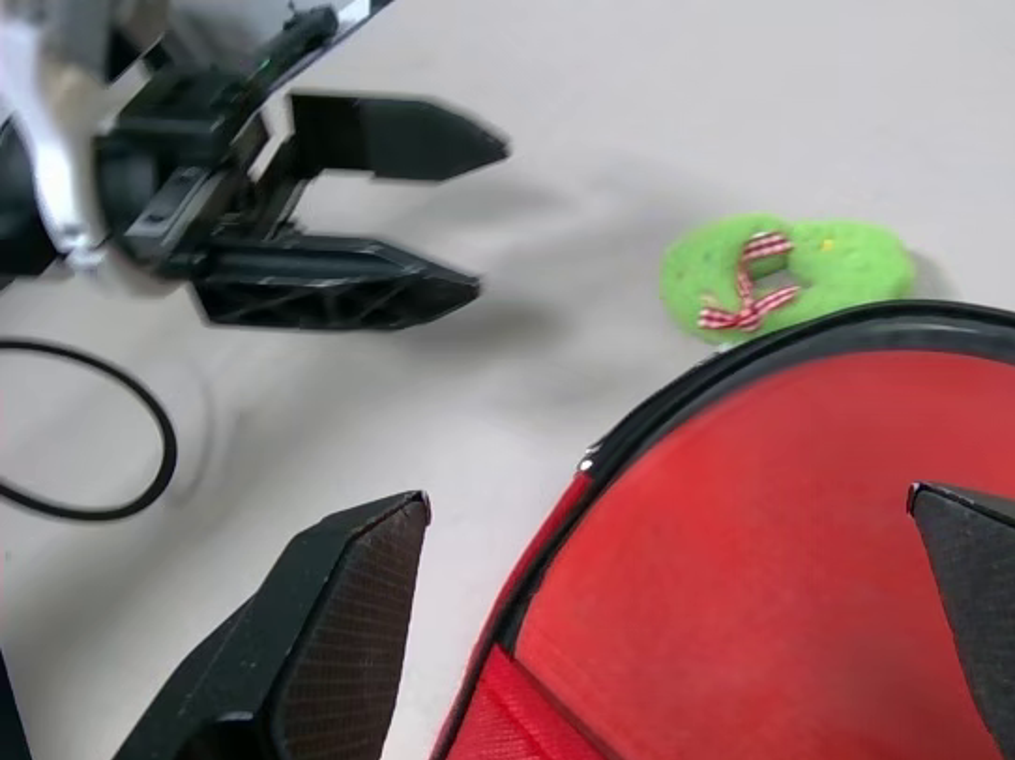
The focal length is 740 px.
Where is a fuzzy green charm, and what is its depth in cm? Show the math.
Pixel: (735, 272)
Edges: (663, 299), (894, 236)
Size in the image = sqrt((894 - 663)^2 + (299 - 236)^2) = 239 px
Real size: about 7.9 cm
Depth = focal length * real size / size in the image = 740 * 7.9 / 239 = 24.5 cm
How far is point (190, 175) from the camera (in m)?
0.21
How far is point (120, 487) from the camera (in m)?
0.32
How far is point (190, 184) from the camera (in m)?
0.20
